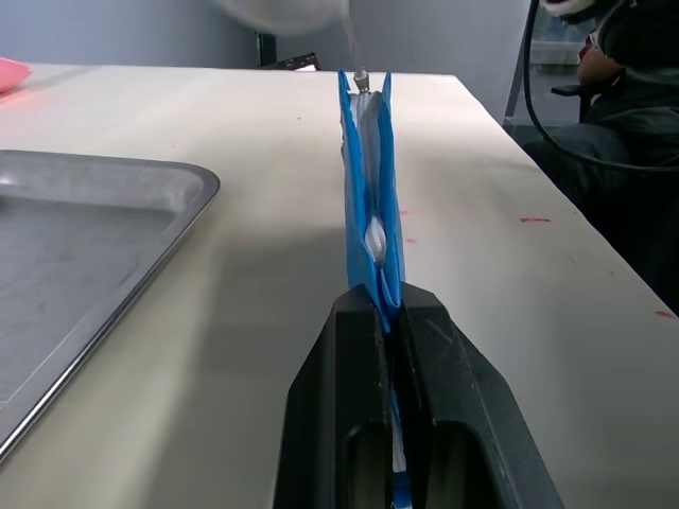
the point at (27,436) distance to camera: 0.14 m.
farther one between the point at (482,128) and the point at (28,454): The point at (482,128).
nearer to lens (the point at (58,216) / the point at (10,257)): The point at (10,257).
more distant: the point at (45,188) or the point at (563,259): The point at (45,188).
d(the point at (563,259), the point at (10,257)): 0.33 m.
